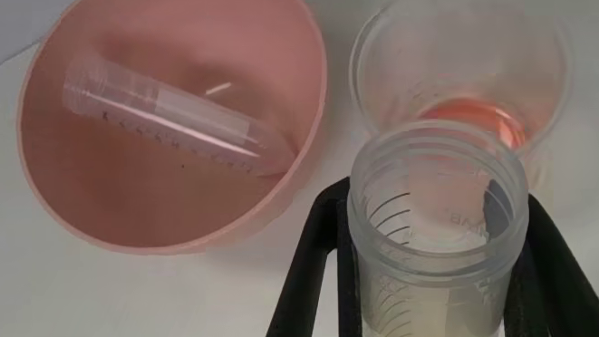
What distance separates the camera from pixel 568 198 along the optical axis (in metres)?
0.29

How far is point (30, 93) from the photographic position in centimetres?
29.9

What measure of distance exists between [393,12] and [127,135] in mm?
177

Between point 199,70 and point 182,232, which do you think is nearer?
point 182,232

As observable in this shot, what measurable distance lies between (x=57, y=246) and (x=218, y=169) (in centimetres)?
11.1

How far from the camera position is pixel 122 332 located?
1.099 ft

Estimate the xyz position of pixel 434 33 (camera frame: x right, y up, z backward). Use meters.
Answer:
(0.059, 0.059, -0.255)

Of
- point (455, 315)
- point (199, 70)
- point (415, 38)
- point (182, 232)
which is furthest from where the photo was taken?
point (199, 70)

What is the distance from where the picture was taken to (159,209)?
12.83 inches

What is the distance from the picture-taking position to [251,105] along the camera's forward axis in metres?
0.35

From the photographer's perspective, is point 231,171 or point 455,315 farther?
point 231,171

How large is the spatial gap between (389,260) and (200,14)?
0.26 metres

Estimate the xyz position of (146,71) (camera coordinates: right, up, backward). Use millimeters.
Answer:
(-83, 53, -341)

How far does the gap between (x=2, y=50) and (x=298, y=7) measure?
22.8cm

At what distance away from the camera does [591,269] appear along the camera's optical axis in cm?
27.2

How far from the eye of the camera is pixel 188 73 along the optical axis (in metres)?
0.35

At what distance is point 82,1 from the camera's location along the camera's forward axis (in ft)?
1.01

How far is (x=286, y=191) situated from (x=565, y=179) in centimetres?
14.8

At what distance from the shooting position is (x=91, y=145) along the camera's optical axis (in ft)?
1.06

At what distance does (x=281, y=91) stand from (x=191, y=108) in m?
0.05

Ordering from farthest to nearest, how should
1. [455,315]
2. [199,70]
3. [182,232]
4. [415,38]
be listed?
[199,70] > [182,232] > [415,38] > [455,315]

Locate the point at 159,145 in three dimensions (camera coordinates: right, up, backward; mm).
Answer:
(-77, 12, -346)
